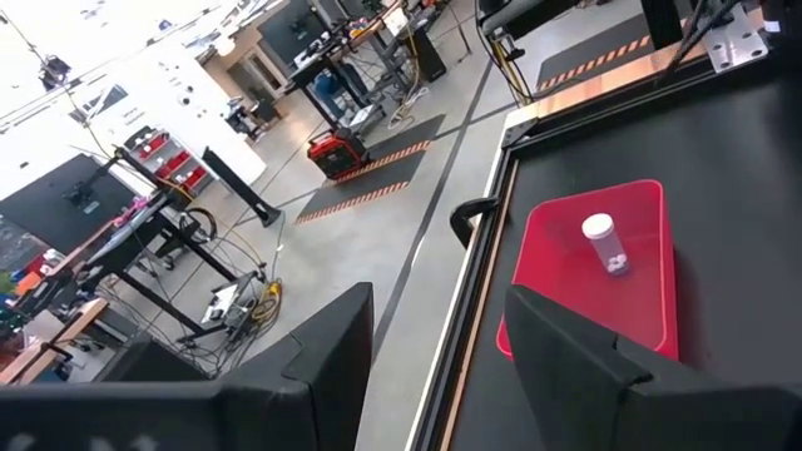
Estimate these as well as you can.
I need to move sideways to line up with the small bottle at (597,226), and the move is 168 millimeters to the right.
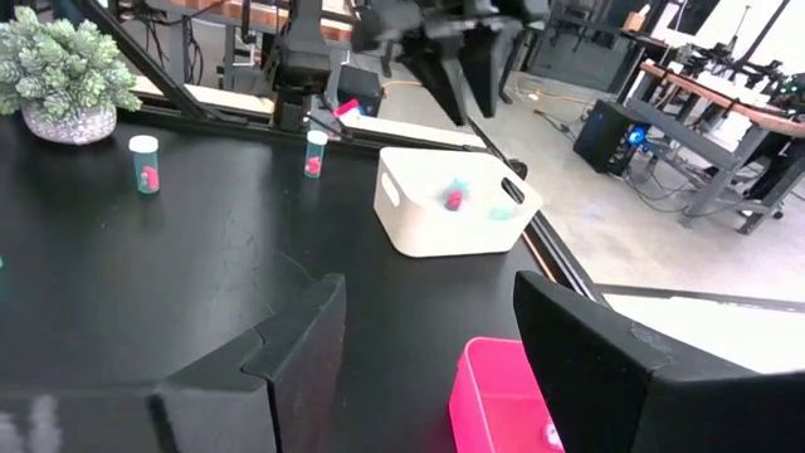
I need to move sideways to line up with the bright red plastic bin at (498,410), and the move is 74 millimeters to the right.
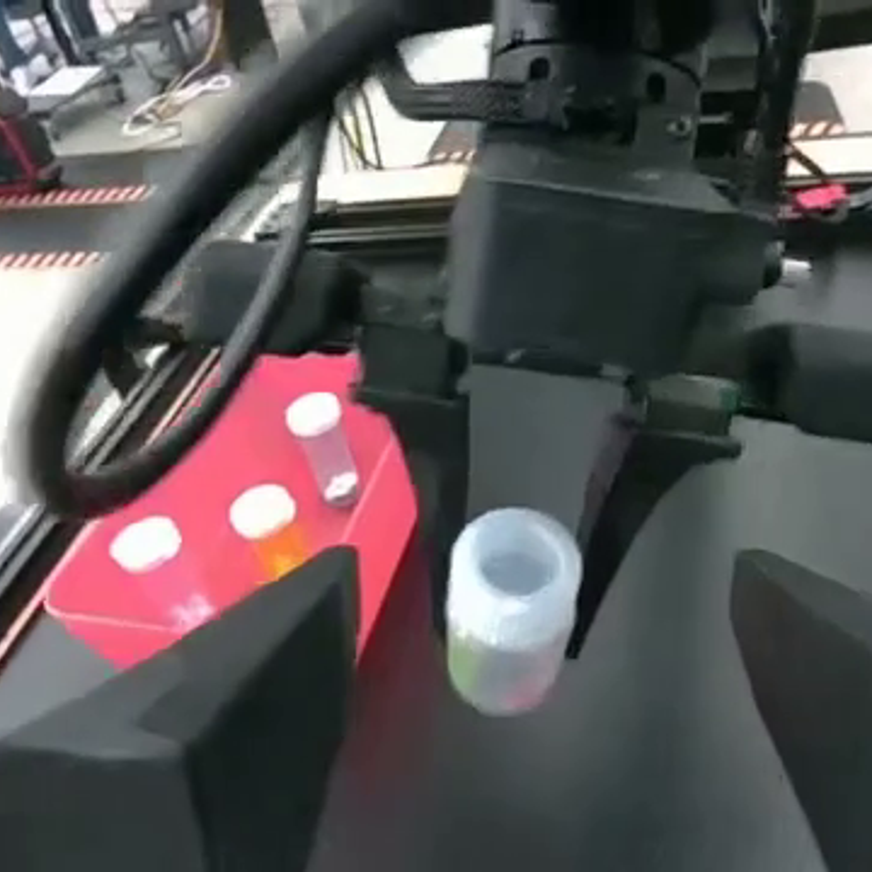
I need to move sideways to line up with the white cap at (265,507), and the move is 109 millimeters to the left.
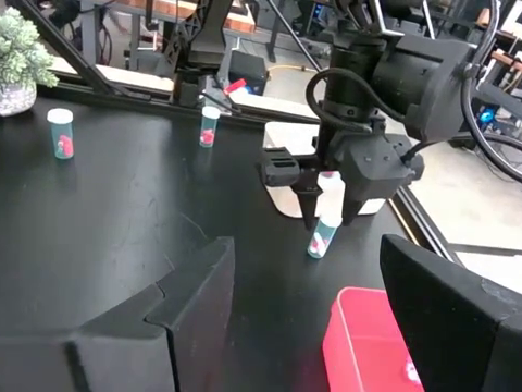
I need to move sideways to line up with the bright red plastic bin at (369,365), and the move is 73 millimeters to the right.
